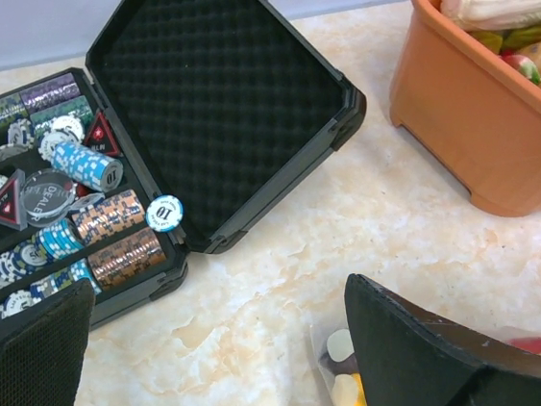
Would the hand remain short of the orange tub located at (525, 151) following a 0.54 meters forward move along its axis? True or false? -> false
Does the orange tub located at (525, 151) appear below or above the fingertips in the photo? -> above
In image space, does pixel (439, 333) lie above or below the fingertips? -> below
